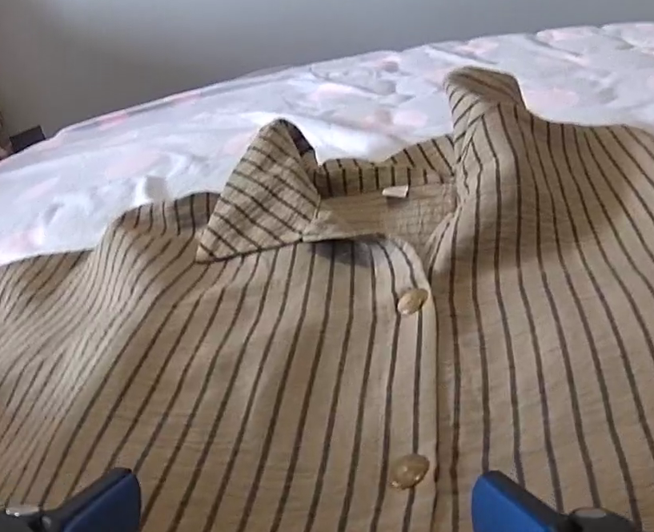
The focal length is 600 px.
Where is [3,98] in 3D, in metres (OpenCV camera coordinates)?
(-1.105, -0.611, 1.810)

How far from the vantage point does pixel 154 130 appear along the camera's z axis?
76.9 cm

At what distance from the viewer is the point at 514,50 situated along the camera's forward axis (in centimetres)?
77.1

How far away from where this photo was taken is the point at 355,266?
332 millimetres

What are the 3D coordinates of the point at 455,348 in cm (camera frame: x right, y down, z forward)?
(5.6, 3.5, 25.3)

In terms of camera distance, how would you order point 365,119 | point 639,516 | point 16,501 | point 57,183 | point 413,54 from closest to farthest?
point 639,516, point 16,501, point 365,119, point 57,183, point 413,54

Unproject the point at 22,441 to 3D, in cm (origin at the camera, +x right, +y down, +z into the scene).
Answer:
(-14.1, 7.8, 24.3)

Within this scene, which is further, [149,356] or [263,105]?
[263,105]

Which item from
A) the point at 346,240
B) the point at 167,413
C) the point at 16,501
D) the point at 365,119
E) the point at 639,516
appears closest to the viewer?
the point at 639,516

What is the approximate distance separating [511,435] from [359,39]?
1566mm

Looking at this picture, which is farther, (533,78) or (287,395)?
(533,78)

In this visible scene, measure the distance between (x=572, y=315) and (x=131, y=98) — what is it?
1786 millimetres

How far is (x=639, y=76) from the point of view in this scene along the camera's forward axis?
56.3 cm

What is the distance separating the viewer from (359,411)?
0.764 ft

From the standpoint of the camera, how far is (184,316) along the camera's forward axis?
11.75 inches

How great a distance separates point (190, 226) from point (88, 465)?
22.8cm

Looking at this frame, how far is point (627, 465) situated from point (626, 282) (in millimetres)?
107

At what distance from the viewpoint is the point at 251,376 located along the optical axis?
0.256 metres

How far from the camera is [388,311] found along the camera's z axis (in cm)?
28.5

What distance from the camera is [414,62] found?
80.4 cm

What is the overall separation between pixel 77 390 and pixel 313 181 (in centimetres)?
22.2

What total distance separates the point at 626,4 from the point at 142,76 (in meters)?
1.427
